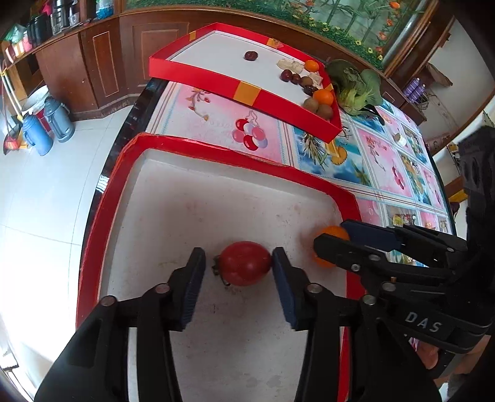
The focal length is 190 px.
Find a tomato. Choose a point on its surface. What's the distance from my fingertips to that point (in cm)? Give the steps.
Where the fingertips would meet: pixel (237, 252), depth ≈ 13.1 cm
Tomato: pixel (244, 263), depth ≈ 10.6 cm
Forward = object depth − fingertip depth = 10.6 − 13.1 = -2.5 cm
Right of the fingertips ≈ 0.4 cm
Down from the fingertips ≈ 0.0 cm
Distance = √(forward² + right² + down²) = √((-2.5)² + 0.4² + 0.0²) = 2.5 cm
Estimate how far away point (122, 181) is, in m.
0.114
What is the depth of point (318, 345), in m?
0.046
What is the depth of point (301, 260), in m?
0.149
